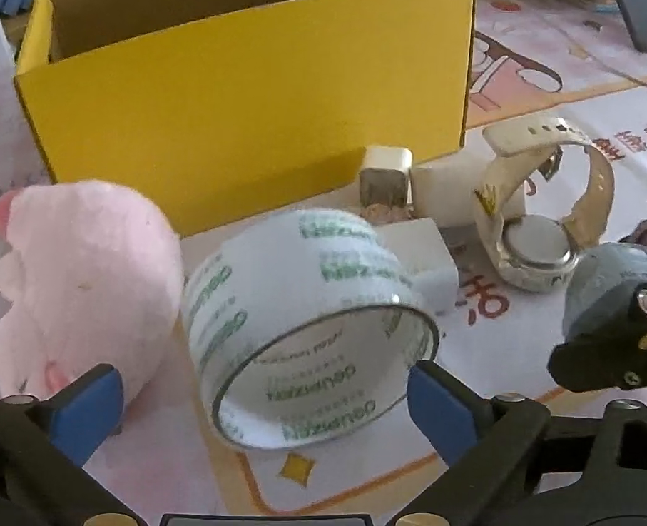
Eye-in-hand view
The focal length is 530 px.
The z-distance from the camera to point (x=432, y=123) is 0.31 m.
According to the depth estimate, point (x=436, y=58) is 0.28 m from the camera.
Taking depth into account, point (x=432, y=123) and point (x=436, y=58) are 0.04 m apart.
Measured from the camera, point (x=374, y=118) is 0.28 m away.
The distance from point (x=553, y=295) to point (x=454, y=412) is 0.16 m.
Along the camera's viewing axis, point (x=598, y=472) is 0.07 m out.
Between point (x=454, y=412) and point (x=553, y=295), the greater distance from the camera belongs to point (x=553, y=295).
